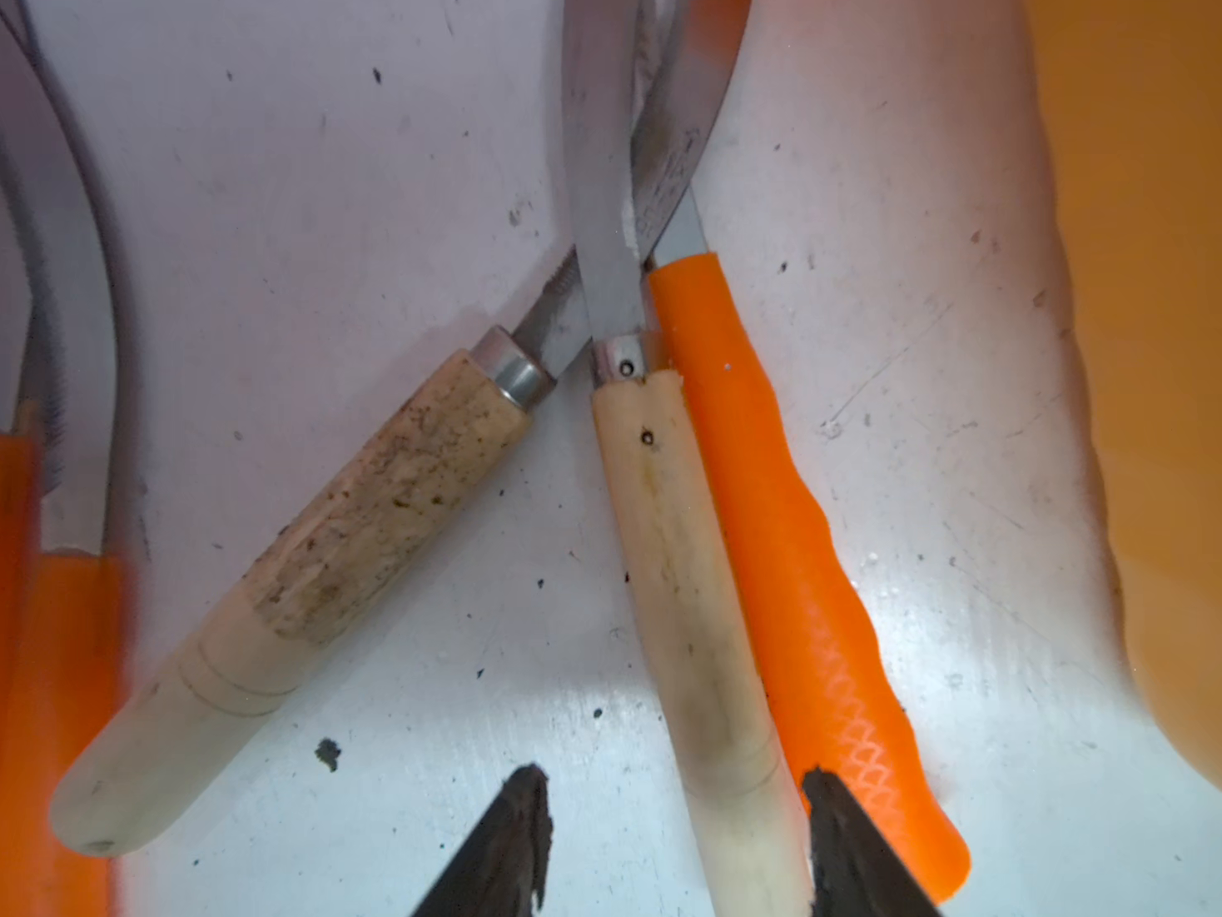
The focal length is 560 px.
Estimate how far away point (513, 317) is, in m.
0.128
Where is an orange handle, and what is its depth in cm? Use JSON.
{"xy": [782, 557], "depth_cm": 12.4}
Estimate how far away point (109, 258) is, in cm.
12.4
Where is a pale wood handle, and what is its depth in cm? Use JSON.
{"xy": [696, 643], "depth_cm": 11.4}
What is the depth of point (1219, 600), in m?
0.101
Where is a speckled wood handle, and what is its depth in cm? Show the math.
Position in the image: (350, 531)
Endpoints: (70, 849), (525, 355)
Apparent span = sqrt((525 - 70)^2 + (849 - 355)^2) = 672 px
Actual span: about 13.8 cm
Distance = focal length * actual span / apparent span = 560 * 13.8 / 672 = 11.5 cm
